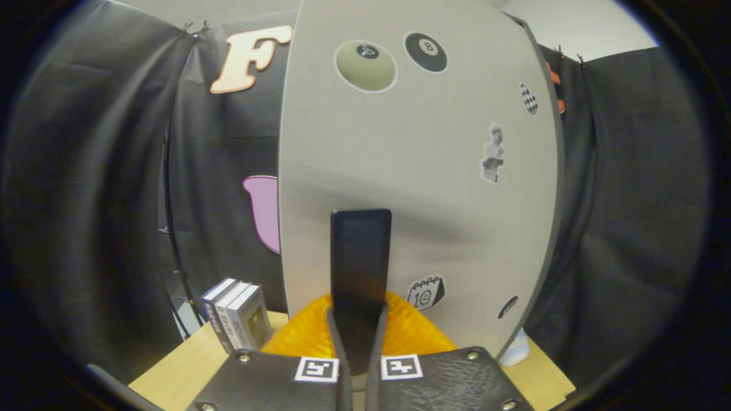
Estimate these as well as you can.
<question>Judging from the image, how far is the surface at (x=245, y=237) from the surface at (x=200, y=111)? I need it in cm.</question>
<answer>Between the surface at (x=245, y=237) and the surface at (x=200, y=111), the distance is 48.3 centimeters.</answer>
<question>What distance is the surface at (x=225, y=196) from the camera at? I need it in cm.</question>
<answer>The camera's distance to the surface at (x=225, y=196) comes out to 62.5 centimeters.</answer>
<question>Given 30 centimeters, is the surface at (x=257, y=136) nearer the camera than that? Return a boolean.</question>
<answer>false</answer>
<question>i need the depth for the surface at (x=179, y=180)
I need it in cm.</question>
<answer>The scene depth at the surface at (x=179, y=180) is 60.1 centimeters.</answer>
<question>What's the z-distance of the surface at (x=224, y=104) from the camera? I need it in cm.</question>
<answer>Looking through the camera, the surface at (x=224, y=104) is about 57.1 centimeters away.</answer>
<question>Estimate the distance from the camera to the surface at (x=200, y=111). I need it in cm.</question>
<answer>The surface at (x=200, y=111) is at a depth of 57.5 centimeters.</answer>
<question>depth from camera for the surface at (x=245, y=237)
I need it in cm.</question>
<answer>The camera is separated from the surface at (x=245, y=237) by 64.9 centimeters.</answer>
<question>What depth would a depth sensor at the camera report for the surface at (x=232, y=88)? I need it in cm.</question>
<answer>The surface at (x=232, y=88) lies at roughly 55.9 centimeters from the camera.</answer>
